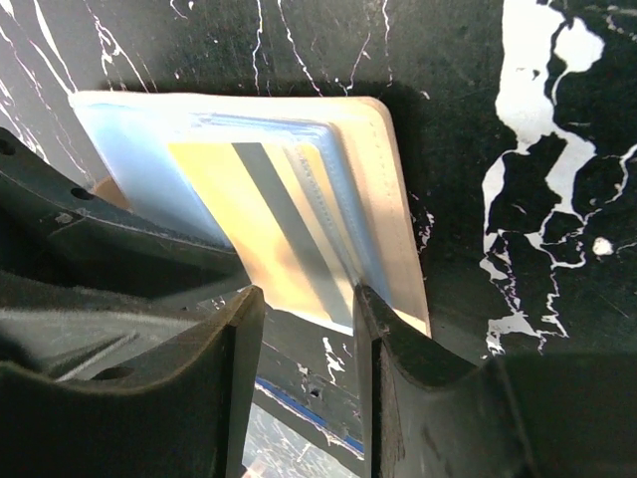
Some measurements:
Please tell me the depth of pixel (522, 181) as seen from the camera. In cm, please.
About 9.5 cm from the camera.

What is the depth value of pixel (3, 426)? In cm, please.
Close to 3.5 cm.

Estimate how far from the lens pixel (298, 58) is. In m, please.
Close to 0.112 m.

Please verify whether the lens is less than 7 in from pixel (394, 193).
yes

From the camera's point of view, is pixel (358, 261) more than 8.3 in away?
no

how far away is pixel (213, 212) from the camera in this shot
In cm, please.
Looks like 16.6 cm.

